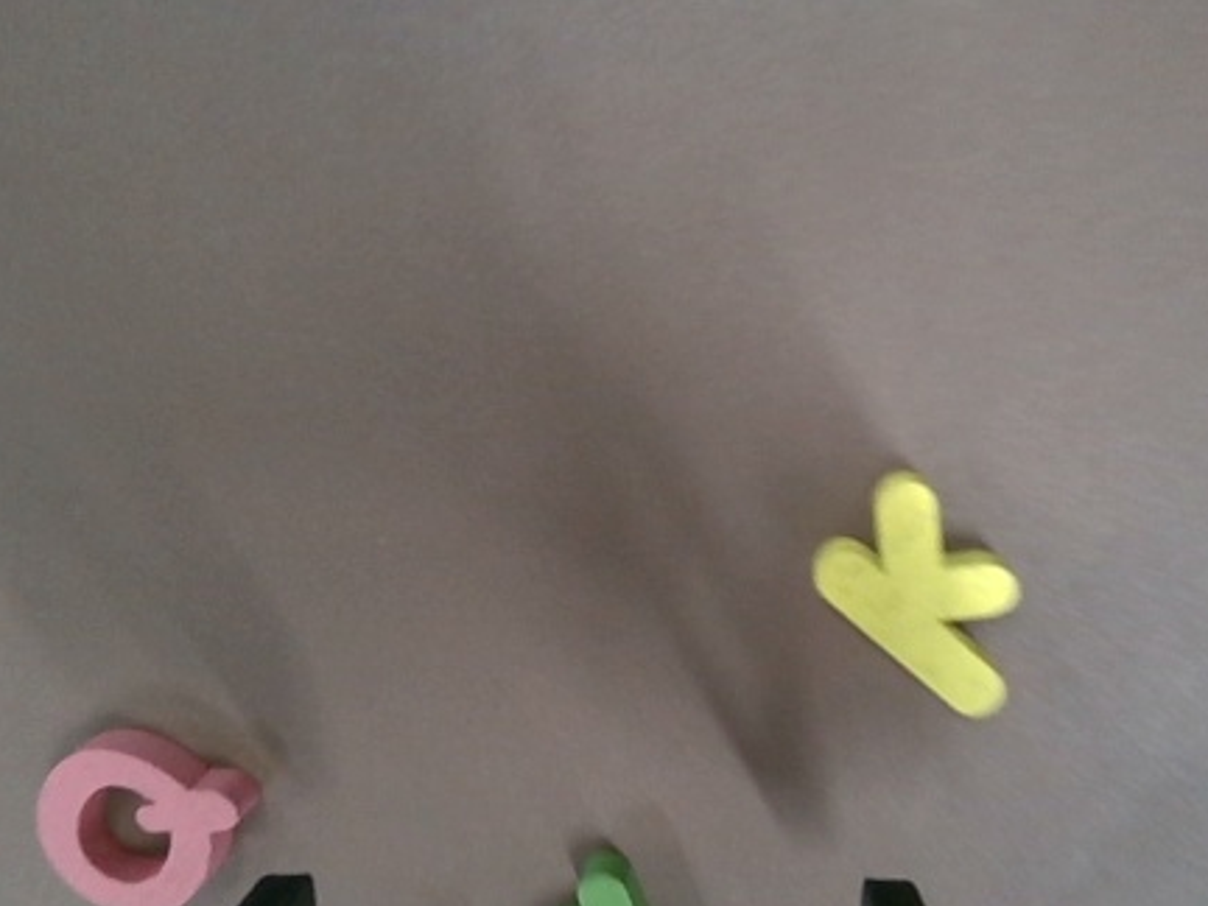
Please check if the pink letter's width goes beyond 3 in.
no

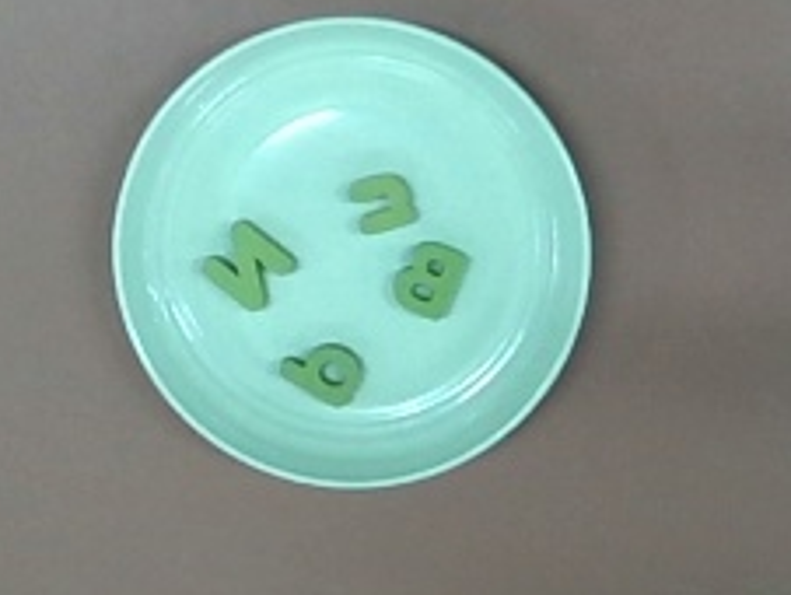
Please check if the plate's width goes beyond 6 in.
yes

